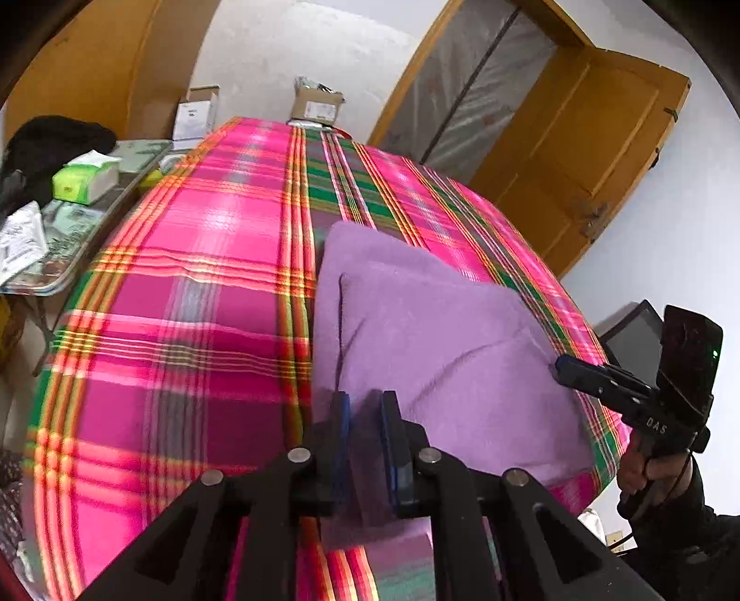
[request] Give the depth of the spot at [339, 527] relative to the camera. Give it in millimetres.
[reply] 91 mm.
[request] Need to know if the spot at [424, 145] is further from the camera than the spot at [233, 176].
[reply] Yep.
[request] What distance is the spot at [380, 374] from the camera at (millimetres)?
[reply] 139 mm.
[request] Now find how far the spot at [346, 240] is from the spot at [233, 176]. Give it in millimetres.
[reply] 194 mm.
[request] how far away is the spot at [196, 459] from the camera in this shot
Give it in millimetres.
[reply] 97 mm.
[request] Distance between the spot at [453, 162] and the spot at [424, 145] please
Give it in millimetres.
[reply] 242 mm.
[request] the camera and the spot at [453, 162] less than 3500 mm apart?
[reply] Yep.
